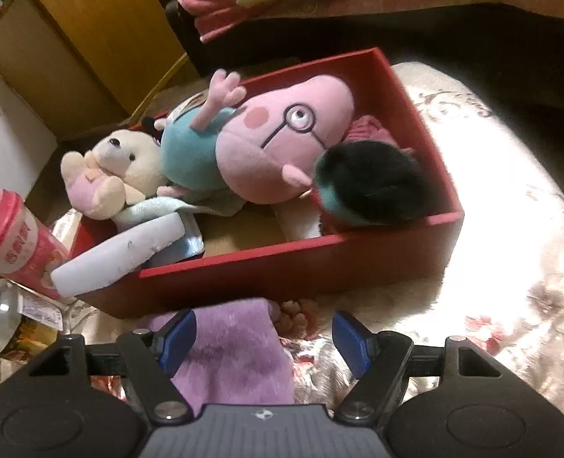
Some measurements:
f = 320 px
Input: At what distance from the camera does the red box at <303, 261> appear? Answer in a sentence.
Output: Looking through the camera, the red box at <303, 261> is about 171mm away.
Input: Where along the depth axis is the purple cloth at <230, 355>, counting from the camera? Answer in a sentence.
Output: Looking through the camera, the purple cloth at <230, 355> is about 181mm away.
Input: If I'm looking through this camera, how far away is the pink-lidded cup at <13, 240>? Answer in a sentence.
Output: The camera is separated from the pink-lidded cup at <13, 240> by 203mm.
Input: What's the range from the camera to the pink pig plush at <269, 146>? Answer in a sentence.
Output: The image puts the pink pig plush at <269, 146> at a depth of 190mm.
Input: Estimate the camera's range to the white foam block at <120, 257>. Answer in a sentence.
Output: The white foam block at <120, 257> lies at roughly 169mm from the camera.
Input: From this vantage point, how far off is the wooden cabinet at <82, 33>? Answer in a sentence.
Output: The image puts the wooden cabinet at <82, 33> at a depth of 547mm.
